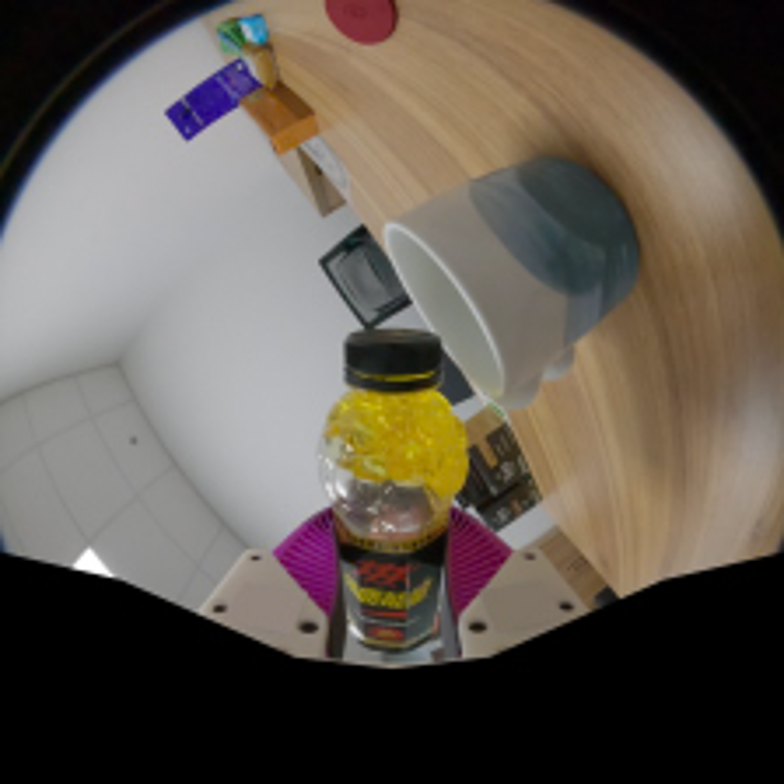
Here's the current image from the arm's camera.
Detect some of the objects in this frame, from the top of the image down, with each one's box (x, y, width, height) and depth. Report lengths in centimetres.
- white and grey mug: [385, 158, 255, 252]; 8.1 cm
- black cardboard box: [462, 406, 66, 102]; 57.9 cm
- black cardboard box: [476, 480, 63, 52]; 62.1 cm

